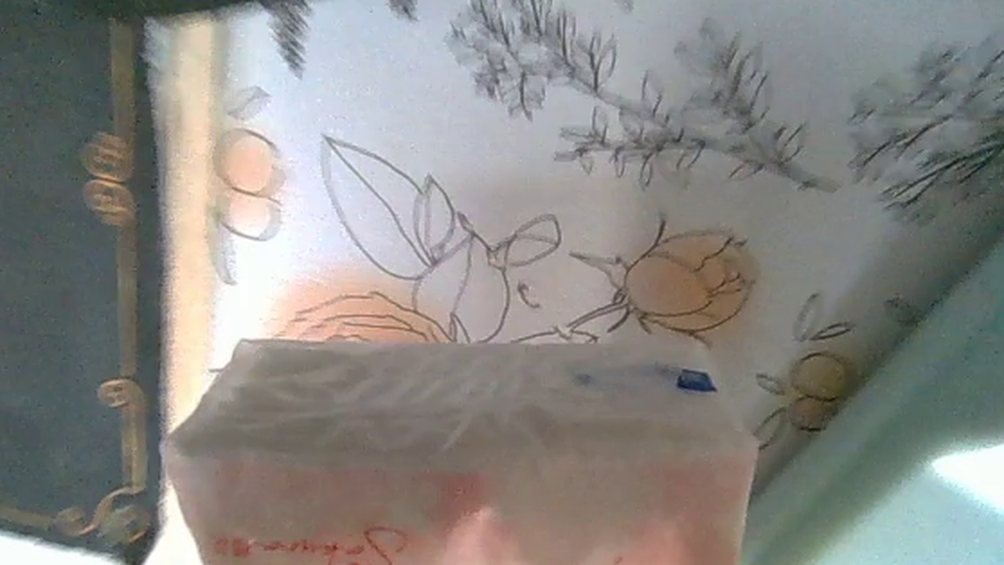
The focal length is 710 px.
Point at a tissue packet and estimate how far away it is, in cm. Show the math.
Location: (470, 547)
Opposite edges: (202, 555), (736, 555)
Size in pixels = 736 - 202 = 534 px
Actual size ≈ 4.7 cm
Depth = focal length × actual size / size in pixels = 710 × 4.7 / 534 = 6.2 cm
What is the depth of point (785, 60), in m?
0.10
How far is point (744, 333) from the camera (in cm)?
11.0
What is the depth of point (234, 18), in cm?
10.7
